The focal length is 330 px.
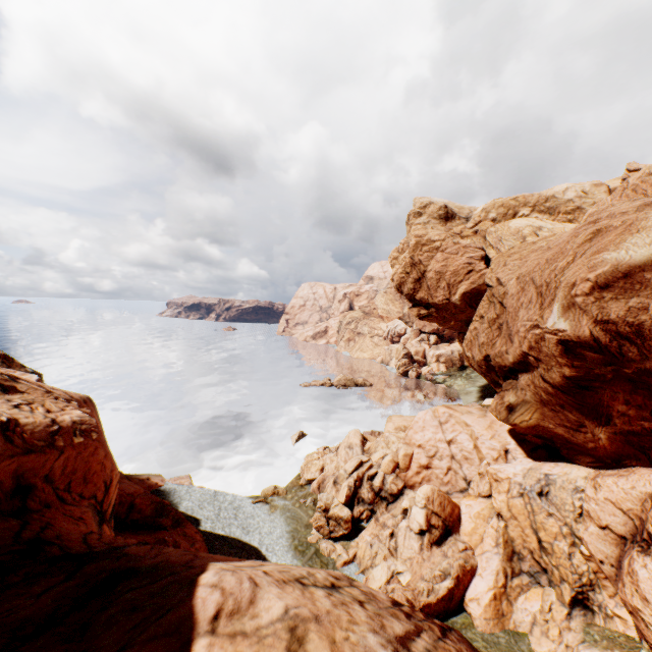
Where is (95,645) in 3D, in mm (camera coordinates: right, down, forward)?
(-3362, 4654, 4750)

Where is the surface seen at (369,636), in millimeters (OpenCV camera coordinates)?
(714, 5115, 5375)

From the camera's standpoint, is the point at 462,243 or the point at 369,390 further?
the point at 369,390

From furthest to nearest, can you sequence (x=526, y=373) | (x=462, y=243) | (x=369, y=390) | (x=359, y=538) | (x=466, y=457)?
(x=369, y=390), (x=462, y=243), (x=466, y=457), (x=359, y=538), (x=526, y=373)

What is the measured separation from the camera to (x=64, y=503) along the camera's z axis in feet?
34.6

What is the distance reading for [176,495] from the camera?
103 feet

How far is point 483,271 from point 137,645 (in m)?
54.6

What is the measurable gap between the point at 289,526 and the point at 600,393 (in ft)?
82.1

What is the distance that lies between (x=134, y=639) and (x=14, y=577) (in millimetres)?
4301

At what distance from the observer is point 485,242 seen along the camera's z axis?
2125 inches

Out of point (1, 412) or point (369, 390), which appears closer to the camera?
point (1, 412)

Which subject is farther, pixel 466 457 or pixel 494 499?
pixel 466 457

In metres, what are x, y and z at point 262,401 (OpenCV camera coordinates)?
(-12.29, 14.65, 62.94)

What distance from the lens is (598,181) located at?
5362 centimetres

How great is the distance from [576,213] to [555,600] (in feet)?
177

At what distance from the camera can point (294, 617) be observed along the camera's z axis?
5.06 m

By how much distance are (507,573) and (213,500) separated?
2507 cm

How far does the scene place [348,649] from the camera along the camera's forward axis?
4.89 metres

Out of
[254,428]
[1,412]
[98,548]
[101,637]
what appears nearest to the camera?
[101,637]

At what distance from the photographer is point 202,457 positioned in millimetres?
41000

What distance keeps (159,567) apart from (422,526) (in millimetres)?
22639

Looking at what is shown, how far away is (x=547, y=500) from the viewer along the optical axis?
21078mm

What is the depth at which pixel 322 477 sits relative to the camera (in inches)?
1323
